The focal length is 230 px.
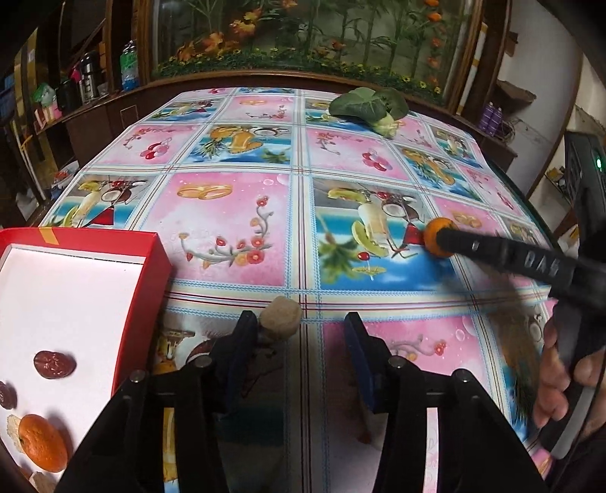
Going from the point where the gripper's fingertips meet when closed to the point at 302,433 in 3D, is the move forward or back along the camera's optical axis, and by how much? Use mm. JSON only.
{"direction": "back", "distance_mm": 39}

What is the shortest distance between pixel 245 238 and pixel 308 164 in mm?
126

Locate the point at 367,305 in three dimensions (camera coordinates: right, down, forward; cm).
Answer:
(4.3, 3.1, 14.4)

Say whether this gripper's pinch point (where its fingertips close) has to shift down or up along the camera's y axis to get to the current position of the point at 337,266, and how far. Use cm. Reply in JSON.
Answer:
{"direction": "up", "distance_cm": 2.8}

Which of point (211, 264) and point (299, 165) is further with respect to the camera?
point (299, 165)

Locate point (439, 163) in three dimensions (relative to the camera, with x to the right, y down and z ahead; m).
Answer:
(0.237, -0.159, 0.326)

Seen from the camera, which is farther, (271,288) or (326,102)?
(326,102)

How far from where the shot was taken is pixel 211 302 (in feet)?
0.43

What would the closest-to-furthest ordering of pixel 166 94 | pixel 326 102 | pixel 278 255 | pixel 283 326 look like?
pixel 283 326 < pixel 278 255 < pixel 326 102 < pixel 166 94

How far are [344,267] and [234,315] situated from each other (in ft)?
0.26

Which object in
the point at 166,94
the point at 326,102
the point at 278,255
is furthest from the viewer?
the point at 166,94

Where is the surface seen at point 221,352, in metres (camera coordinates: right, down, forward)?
(-0.030, 0.036, 0.079)

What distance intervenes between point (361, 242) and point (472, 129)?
58.13 inches

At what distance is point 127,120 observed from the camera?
873 mm

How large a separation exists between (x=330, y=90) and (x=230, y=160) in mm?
1062

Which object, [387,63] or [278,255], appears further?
[387,63]

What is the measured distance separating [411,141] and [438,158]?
0.202 ft

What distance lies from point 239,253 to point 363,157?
210mm

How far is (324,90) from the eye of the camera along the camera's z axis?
968mm

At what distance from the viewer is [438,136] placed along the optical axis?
411 millimetres

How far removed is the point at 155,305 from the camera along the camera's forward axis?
0.11 meters

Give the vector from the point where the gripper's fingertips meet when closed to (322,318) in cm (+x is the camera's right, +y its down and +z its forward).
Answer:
(1.3, 0.2, 0.5)

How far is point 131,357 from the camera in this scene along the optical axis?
76mm

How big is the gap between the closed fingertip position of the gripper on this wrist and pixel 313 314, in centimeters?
0.9

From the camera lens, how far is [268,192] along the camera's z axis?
20.3 centimetres

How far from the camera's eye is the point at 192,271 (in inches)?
5.68

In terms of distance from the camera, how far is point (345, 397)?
10.6 cm
